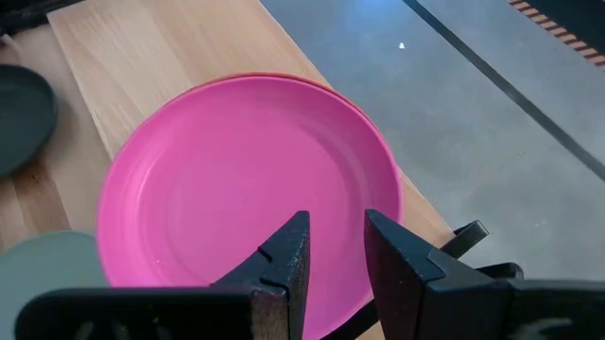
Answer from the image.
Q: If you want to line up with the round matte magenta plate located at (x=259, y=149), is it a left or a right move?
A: That's left.
